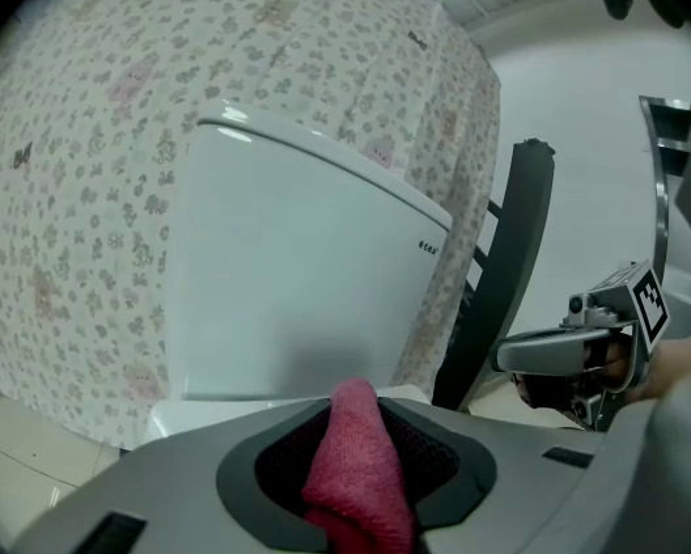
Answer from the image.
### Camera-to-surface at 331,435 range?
71 mm

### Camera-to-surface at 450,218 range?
285 mm

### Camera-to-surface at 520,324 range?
1359 mm

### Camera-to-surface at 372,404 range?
91 mm

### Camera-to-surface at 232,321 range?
186 mm

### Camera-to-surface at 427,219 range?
263 mm

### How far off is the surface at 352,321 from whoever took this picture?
252 mm

